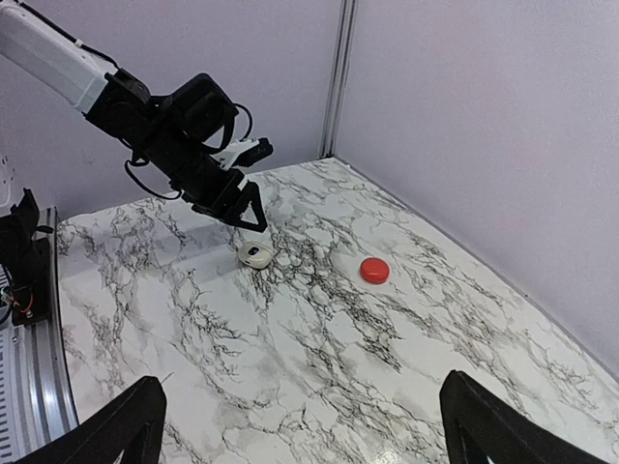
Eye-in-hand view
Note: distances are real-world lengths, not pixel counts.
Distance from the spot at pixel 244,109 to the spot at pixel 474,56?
about 516 mm

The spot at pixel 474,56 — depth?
about 517 mm

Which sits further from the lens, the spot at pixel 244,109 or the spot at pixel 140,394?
the spot at pixel 244,109

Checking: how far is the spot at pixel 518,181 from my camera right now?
about 518 mm

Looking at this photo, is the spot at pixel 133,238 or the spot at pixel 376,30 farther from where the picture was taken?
the spot at pixel 376,30

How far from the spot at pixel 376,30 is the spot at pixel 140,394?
about 831 mm

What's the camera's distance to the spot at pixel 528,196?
about 508 mm

